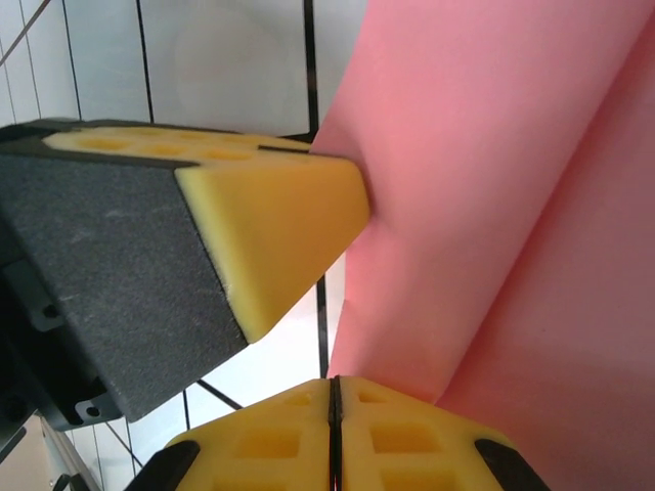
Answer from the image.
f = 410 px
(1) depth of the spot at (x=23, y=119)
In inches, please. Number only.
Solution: 13.9
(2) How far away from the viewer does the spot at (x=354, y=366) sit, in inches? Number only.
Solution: 4.2
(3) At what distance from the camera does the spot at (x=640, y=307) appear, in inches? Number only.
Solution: 2.5
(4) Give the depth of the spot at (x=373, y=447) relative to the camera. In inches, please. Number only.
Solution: 2.5
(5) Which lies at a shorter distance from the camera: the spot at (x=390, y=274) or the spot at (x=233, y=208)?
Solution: spot at (x=233, y=208)
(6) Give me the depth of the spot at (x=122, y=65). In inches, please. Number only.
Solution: 7.3
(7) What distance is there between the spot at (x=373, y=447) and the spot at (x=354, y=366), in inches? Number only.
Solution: 1.7
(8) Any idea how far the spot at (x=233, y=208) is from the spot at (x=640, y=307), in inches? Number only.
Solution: 2.7
